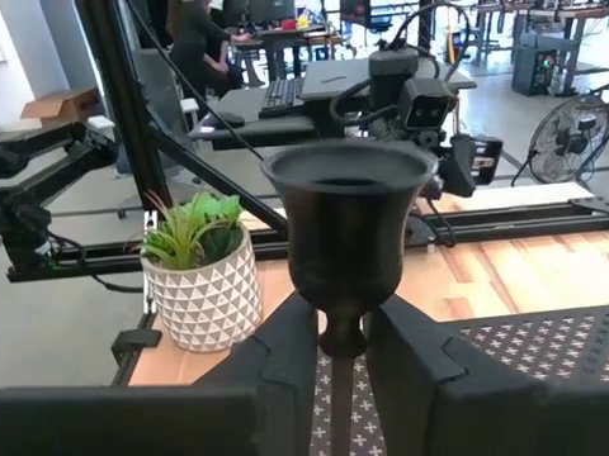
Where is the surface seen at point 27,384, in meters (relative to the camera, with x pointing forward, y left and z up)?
(1.567, 1.075, -0.608)

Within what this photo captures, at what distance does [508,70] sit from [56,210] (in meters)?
5.392

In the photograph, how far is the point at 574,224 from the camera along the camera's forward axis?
66.2 centimetres

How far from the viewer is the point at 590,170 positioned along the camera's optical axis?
2.694m

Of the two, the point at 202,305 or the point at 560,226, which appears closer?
the point at 202,305

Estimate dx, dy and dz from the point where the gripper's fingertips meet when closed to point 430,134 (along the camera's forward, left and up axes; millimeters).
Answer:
(345, -129, 122)

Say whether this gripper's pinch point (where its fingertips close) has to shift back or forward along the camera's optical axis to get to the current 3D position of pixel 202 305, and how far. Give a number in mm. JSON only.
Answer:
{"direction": "forward", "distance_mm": 356}

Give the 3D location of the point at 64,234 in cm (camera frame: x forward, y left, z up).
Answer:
(269.5, 159.3, -4.7)

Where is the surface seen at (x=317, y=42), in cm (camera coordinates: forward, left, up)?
(347.5, -11.2, 157.1)

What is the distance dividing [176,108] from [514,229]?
2.514m

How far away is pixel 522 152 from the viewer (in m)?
3.123

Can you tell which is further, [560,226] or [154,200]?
[560,226]

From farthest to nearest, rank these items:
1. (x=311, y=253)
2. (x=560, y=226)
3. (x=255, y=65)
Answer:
(x=255, y=65)
(x=560, y=226)
(x=311, y=253)

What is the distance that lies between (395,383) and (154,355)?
0.496 m

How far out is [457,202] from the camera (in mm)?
783

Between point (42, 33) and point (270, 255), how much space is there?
19.469ft

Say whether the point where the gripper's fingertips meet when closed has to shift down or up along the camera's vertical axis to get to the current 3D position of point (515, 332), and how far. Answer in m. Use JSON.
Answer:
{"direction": "down", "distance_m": 0.061}

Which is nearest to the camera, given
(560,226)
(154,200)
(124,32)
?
(124,32)

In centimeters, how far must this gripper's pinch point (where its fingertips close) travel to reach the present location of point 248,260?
38.9

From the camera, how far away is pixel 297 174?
0.087 meters

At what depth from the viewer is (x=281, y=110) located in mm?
1189

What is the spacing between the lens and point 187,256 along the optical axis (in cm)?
45.2

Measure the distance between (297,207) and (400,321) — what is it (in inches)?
1.19

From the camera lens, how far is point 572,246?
63.3 centimetres

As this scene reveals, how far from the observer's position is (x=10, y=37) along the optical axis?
181.00 inches

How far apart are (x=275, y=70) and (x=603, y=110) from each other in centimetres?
241.7

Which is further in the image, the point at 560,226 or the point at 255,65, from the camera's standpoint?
the point at 255,65
